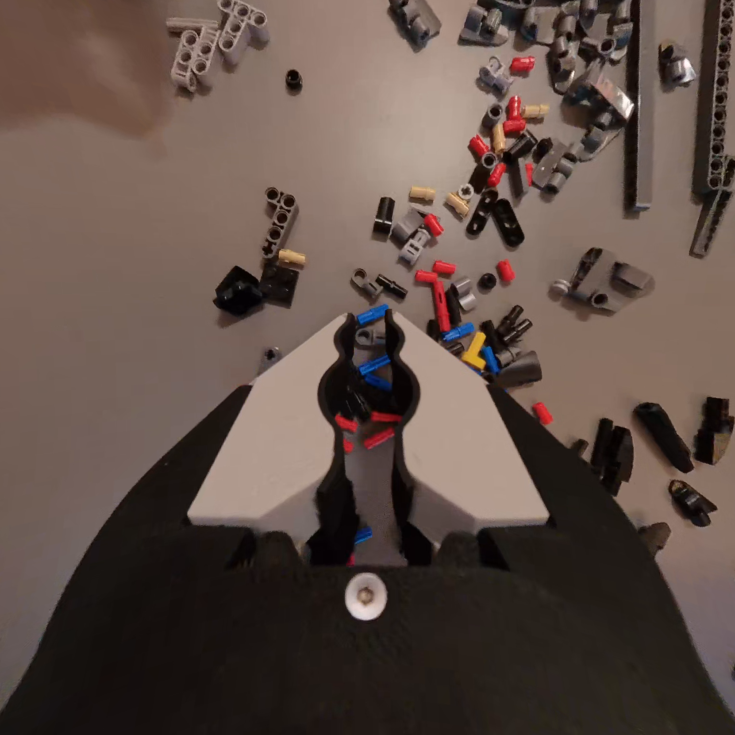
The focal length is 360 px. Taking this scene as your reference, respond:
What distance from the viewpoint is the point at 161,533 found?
0.205 ft

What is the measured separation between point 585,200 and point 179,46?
20.1 centimetres

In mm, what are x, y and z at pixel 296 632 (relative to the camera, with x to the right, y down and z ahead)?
(-9, 34, 48)

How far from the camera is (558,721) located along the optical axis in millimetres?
41

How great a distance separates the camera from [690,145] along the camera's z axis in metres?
0.169

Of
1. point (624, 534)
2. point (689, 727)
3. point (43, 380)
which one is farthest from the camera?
point (43, 380)

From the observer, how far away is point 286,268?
16.3 cm

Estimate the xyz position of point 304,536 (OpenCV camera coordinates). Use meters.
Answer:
(-0.013, 0.034, 0.075)

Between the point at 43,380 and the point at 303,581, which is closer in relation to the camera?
the point at 303,581

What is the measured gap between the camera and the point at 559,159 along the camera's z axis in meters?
0.165

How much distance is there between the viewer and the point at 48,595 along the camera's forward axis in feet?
0.559

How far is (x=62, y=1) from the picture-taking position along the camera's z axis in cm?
15.5

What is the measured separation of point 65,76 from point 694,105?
0.301 metres

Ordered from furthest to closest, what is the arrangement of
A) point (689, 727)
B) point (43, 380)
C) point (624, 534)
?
point (43, 380) > point (624, 534) > point (689, 727)

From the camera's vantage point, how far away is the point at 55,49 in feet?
0.513

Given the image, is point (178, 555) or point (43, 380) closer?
point (178, 555)

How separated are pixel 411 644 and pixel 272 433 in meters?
0.048

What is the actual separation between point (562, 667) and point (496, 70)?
8.38 inches

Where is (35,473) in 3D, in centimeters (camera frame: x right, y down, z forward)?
(-15.1, 4.7, 16.7)

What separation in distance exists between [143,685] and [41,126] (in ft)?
0.732

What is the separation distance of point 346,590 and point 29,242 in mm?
206

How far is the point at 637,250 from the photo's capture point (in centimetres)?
17.2
